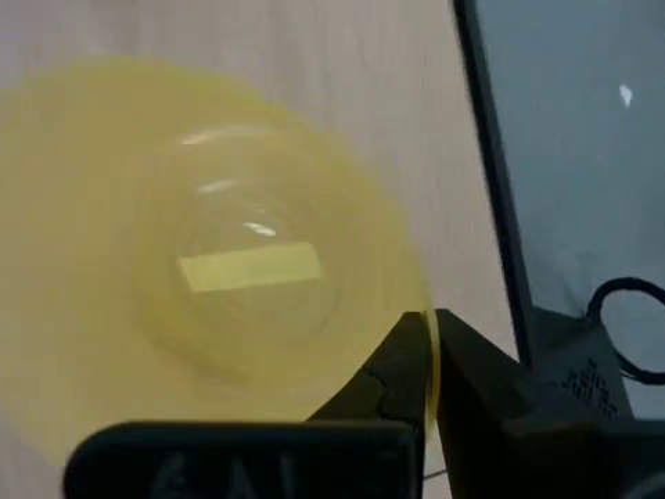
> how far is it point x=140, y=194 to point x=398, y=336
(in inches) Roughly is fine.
about 4 inches
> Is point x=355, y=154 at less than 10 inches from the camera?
yes
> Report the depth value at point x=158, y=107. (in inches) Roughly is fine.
about 6 inches
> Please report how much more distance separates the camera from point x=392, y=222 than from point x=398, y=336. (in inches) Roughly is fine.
about 3 inches
